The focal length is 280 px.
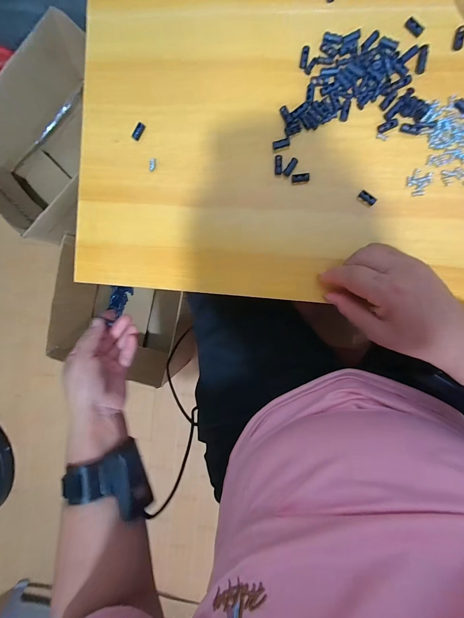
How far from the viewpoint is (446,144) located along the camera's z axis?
0.900 ft

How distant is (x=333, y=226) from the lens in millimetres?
297

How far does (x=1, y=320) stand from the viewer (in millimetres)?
1014

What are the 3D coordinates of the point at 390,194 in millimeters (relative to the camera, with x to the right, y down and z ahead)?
(162, -118, 284)

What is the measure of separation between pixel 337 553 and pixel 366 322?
0.175 m

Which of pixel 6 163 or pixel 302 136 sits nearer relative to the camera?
pixel 302 136

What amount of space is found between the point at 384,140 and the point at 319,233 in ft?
0.361

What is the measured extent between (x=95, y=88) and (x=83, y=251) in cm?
18.4

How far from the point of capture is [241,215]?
308 millimetres

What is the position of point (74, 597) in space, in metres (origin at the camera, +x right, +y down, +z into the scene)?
(-0.140, 0.257, 0.246)

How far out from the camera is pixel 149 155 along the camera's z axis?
313 millimetres

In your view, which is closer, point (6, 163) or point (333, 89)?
point (333, 89)

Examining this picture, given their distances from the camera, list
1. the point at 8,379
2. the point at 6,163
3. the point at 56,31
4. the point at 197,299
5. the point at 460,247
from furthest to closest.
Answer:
the point at 8,379
the point at 6,163
the point at 56,31
the point at 197,299
the point at 460,247

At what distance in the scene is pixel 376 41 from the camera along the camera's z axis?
0.901 ft

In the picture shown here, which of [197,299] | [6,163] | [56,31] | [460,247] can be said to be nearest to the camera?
[460,247]

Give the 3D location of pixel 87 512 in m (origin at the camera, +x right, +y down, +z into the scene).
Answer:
(-0.145, 0.204, 0.277)

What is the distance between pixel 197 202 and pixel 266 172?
8.1cm

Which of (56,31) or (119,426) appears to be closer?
(119,426)

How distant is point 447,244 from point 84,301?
73.7 centimetres

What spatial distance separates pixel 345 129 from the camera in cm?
28.4

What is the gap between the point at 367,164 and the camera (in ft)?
0.937

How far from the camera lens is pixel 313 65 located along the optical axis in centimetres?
28.5

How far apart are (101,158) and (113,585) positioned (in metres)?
0.441
